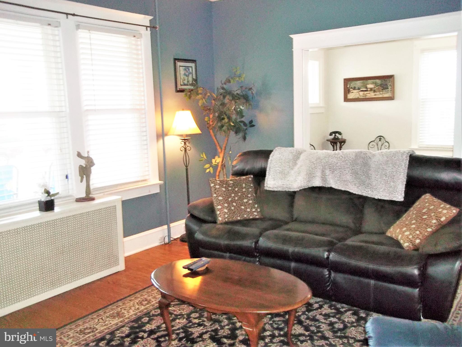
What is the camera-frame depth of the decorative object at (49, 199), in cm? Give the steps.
Edges: (47, 188), (40, 211)
Physical size parallel to the image plane ~ 19.3 cm
Apparent size = sqrt((47 - 40)**2 + (211 - 188)**2) = 24 px
Focal length ~ 430 px
Distance = focal length * physical size / apparent size = 430 * 19.3 / 24 = 345.8 cm
